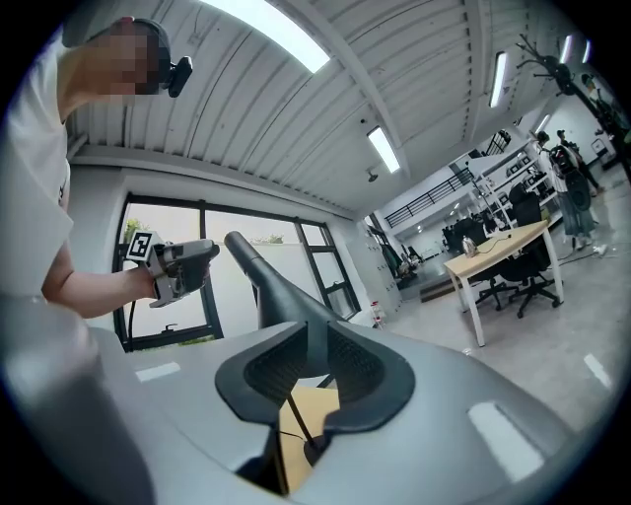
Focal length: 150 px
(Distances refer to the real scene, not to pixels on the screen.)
- Measure the straight-line distance from the spot at pixel (411, 153) to the spot at pixel (373, 267).
- Around 8.1 feet
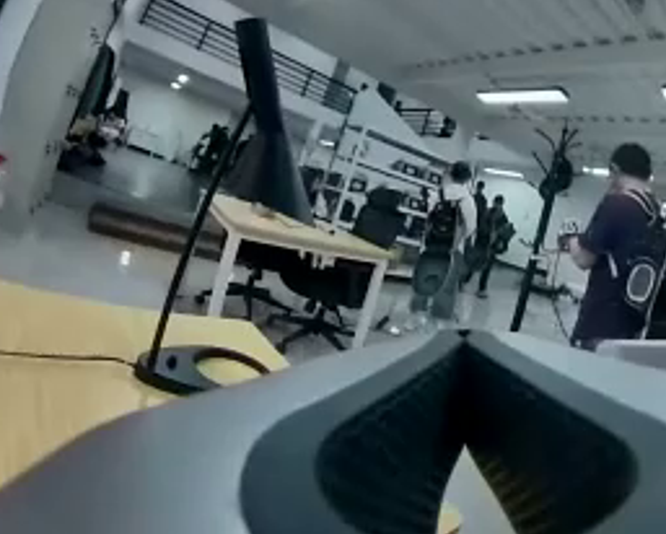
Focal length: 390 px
- Measure the straight-line distance from the spot at pixel (143, 242) to the spot at pixel (182, 242).
- Around 1.2 feet
